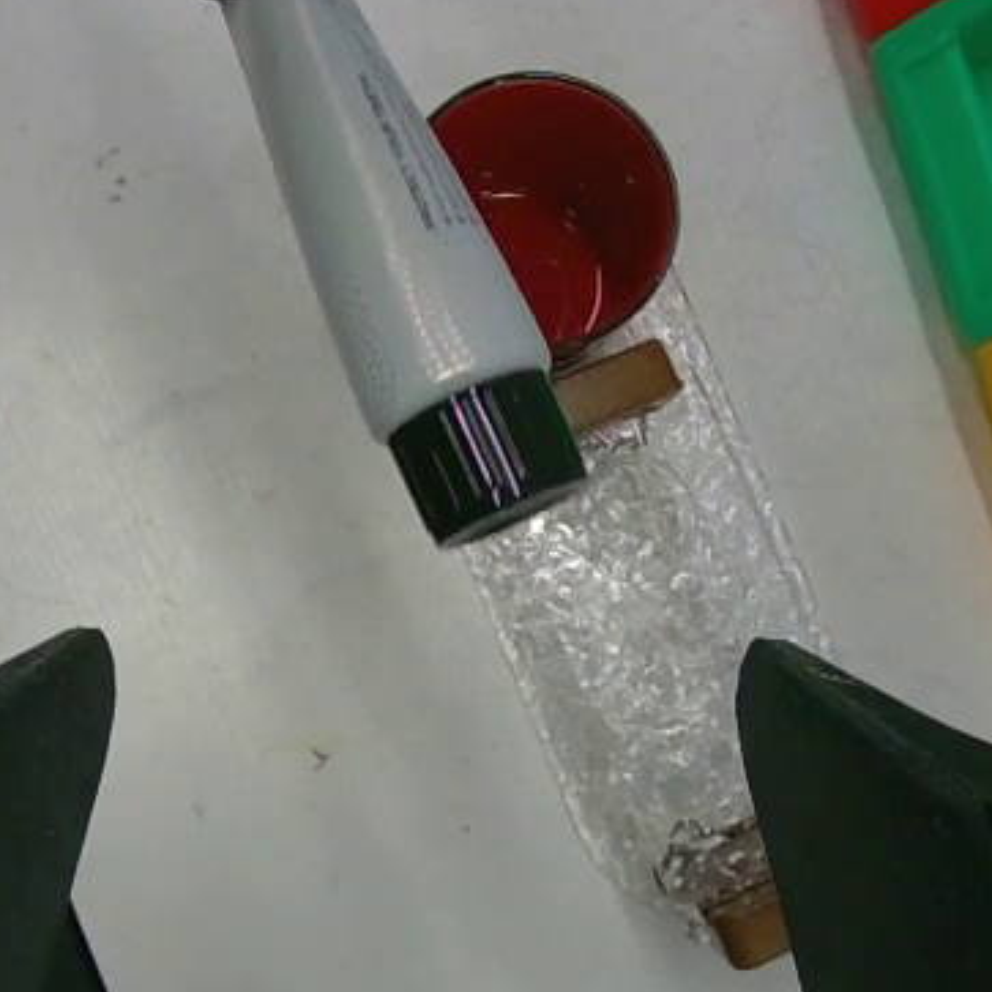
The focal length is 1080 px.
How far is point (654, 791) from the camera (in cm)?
40.4
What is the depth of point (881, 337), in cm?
42.3
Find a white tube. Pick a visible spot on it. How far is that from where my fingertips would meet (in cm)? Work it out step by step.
Where the fingertips would meet: at (421, 664), depth ≈ 14.9 cm
White tube: at (438, 340), depth ≈ 15.7 cm
Forward = object depth - fingertip depth = 15.7 - 14.9 = 0.8 cm
Right of the fingertips ≈ 0.2 cm
Down from the fingertips ≈ -4.6 cm
Distance = √(forward² + right² + down²) = √(0.8² + 0.2² + (-4.6)²) = 4.7 cm
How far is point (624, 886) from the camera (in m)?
0.404
